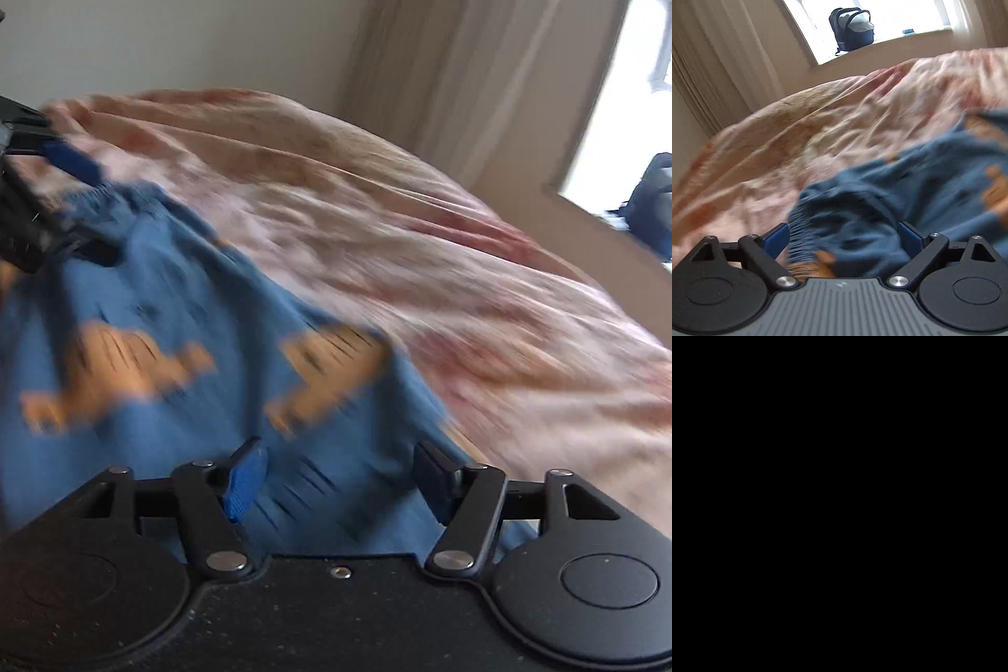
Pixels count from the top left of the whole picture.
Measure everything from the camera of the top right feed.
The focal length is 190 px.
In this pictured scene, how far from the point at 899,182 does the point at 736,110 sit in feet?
5.962

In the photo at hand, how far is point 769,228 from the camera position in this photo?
206mm

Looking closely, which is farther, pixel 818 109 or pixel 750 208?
pixel 818 109

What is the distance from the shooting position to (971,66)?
303 mm

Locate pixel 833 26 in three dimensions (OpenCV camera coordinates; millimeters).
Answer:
(-63, -1240, 1331)

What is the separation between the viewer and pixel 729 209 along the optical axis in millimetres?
283

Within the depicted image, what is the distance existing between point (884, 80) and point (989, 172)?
0.299m

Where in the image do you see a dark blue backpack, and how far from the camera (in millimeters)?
(853,28), 1272 millimeters

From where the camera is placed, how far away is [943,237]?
0.089 metres

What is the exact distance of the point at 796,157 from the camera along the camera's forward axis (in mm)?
307

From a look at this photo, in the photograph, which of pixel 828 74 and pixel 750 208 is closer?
pixel 750 208

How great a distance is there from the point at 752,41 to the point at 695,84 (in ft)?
2.480

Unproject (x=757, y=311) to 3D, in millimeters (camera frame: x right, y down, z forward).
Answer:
(-24, 40, 39)

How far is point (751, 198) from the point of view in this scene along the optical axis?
0.272 meters

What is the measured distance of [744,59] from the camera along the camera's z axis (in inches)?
49.60

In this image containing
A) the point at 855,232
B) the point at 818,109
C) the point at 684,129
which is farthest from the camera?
the point at 684,129

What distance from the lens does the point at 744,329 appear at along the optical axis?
0.103 feet

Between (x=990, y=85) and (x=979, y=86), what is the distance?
0.026 metres

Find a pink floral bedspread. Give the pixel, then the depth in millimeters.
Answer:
[763,160], 330 millimeters
